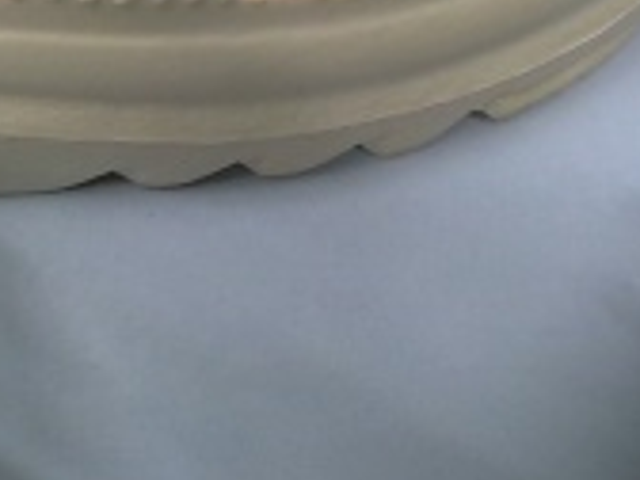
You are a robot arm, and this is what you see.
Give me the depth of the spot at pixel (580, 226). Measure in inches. 5.4 in
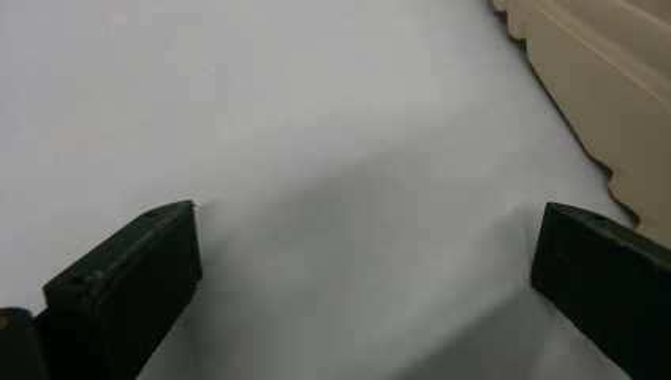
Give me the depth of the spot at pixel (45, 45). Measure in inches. 5.4 in
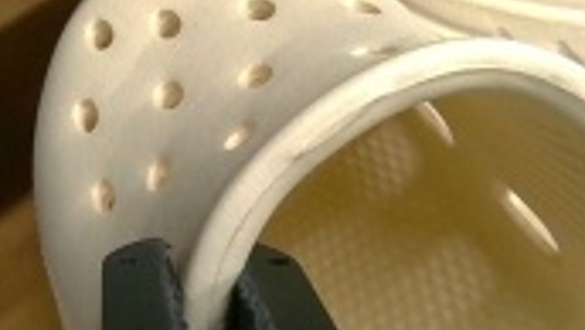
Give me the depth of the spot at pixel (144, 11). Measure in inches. 6.4 in
